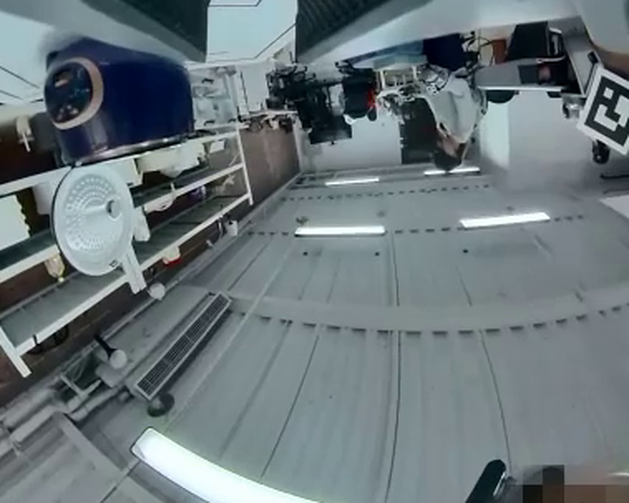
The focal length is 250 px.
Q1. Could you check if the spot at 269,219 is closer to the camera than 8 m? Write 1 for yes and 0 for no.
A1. 1

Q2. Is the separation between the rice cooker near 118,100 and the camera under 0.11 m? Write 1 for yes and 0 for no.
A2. 0

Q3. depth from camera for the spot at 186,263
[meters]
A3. Approx. 2.94 m.

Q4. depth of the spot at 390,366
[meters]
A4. Approx. 2.06 m.

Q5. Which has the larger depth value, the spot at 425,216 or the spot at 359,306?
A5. The spot at 425,216.

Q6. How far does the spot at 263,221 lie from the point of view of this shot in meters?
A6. Approx. 4.98 m.

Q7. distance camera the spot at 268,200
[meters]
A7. Approx. 4.96 m.

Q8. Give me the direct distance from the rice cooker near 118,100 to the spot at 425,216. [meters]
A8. Approx. 4.62 m.

